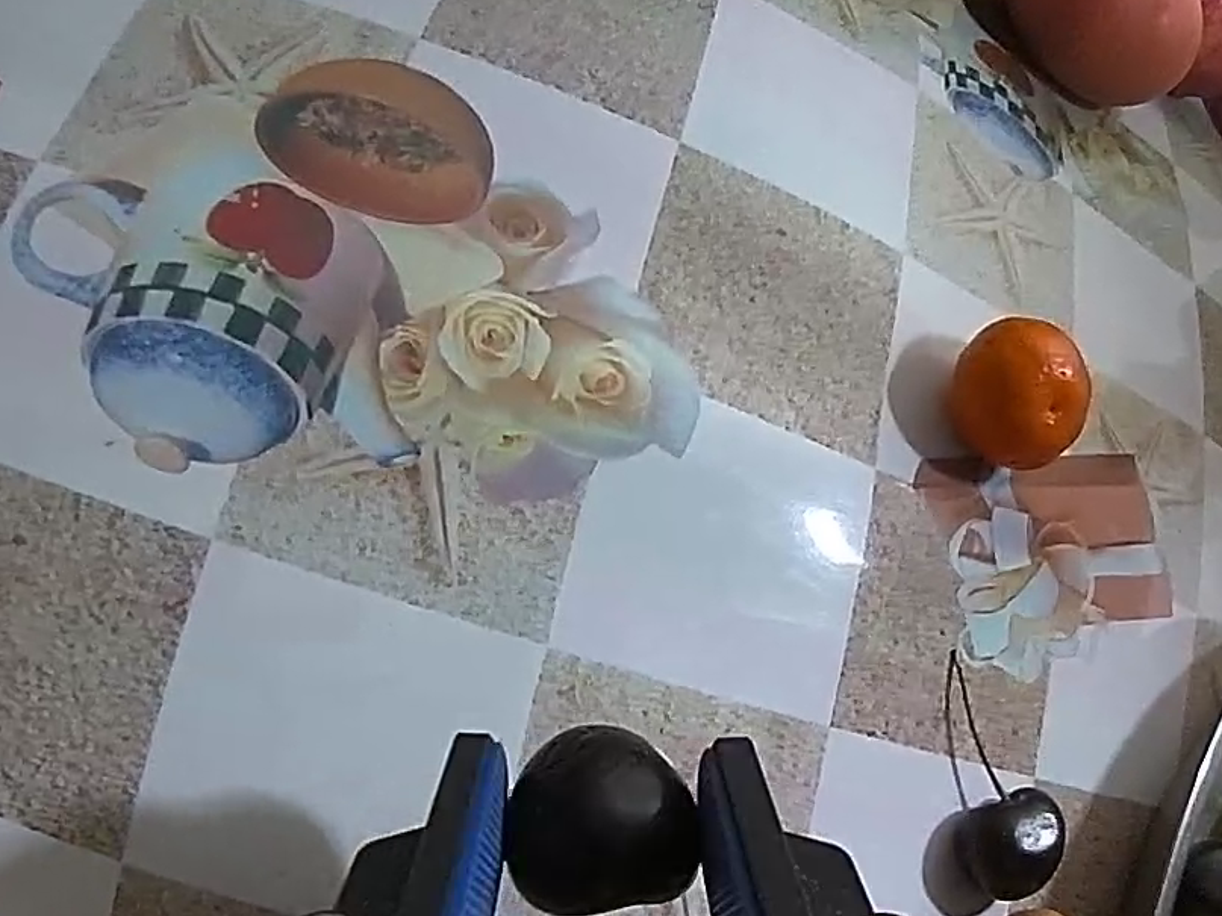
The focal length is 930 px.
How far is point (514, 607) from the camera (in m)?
0.18
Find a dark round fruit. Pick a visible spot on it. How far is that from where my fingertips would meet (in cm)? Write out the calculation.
Where the fingertips would meet: pixel (588, 758), depth ≈ 13.1 cm
Dark round fruit: pixel (604, 827), depth ≈ 10.8 cm
Ahead = object depth − fingertip depth = 10.8 − 13.1 = -2.3 cm
Right of the fingertips ≈ 0.2 cm
Down from the fingertips ≈ 0.3 cm
Distance = √(ahead² + right² + down²) = √((-2.3)² + 0.2² + 0.3²) = 2.3 cm
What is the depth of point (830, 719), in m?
0.20
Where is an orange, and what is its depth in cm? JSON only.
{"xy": [1016, 397], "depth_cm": 20.2}
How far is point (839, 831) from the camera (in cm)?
19.2
